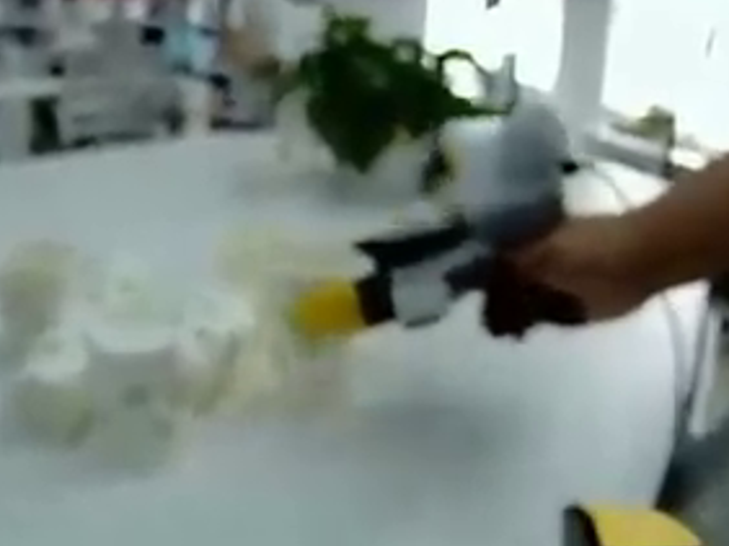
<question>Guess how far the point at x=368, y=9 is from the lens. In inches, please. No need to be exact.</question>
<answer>240 inches.</answer>
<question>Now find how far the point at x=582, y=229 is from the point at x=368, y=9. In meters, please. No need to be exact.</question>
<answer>6.54 meters.</answer>
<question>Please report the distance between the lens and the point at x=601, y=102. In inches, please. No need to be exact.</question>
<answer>197 inches.</answer>
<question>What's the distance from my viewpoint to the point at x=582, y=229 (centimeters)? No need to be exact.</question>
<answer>33 centimeters.</answer>
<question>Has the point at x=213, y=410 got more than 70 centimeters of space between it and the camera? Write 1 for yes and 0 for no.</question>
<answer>0</answer>
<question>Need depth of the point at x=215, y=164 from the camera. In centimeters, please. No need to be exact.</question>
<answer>107 centimeters.</answer>
